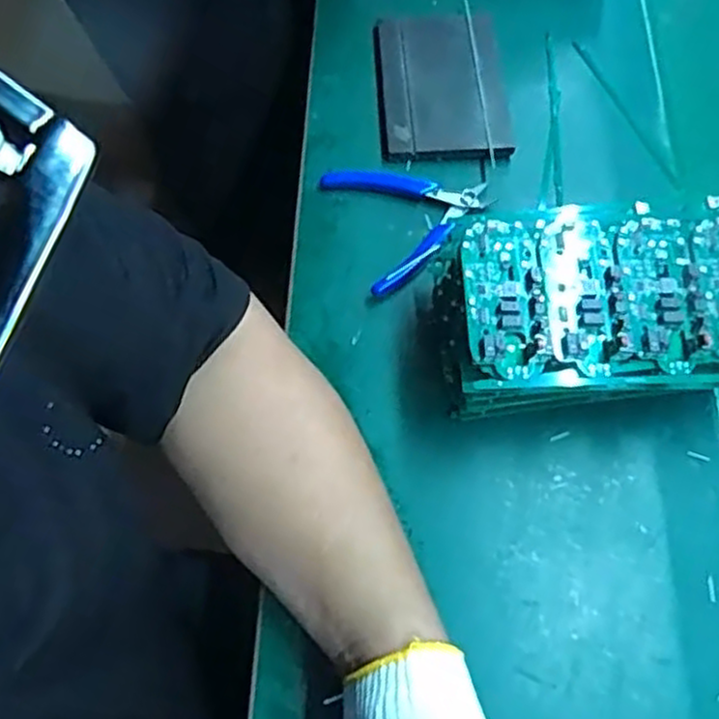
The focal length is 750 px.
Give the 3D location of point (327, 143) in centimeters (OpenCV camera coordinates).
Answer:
(-2.5, -16.7, 58.0)

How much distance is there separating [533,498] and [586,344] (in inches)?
4.24

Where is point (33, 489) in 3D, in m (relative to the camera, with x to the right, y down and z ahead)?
(-0.126, 0.050, 0.296)

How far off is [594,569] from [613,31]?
481 millimetres

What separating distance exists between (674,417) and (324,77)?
0.379m

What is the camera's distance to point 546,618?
44.5 centimetres

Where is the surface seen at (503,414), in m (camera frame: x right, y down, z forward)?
(0.095, 0.036, 0.493)

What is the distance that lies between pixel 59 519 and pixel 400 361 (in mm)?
260

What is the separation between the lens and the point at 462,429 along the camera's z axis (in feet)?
1.605

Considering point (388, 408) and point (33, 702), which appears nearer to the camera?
point (33, 702)

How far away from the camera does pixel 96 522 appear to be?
1.123 feet

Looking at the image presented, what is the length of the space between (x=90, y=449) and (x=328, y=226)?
290mm

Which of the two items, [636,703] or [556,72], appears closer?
[636,703]

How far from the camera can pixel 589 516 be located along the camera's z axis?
473mm

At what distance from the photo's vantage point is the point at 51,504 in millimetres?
307

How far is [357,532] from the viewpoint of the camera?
1.293 feet

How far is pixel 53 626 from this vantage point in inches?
12.23

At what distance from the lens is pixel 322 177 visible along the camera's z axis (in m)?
0.570

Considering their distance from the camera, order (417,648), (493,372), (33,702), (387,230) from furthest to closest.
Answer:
1. (387,230)
2. (493,372)
3. (417,648)
4. (33,702)

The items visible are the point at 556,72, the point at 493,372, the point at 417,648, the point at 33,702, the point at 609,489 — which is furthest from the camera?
the point at 556,72

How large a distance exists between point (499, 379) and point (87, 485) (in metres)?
0.223

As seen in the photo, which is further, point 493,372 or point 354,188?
point 354,188

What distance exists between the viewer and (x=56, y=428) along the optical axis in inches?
12.19
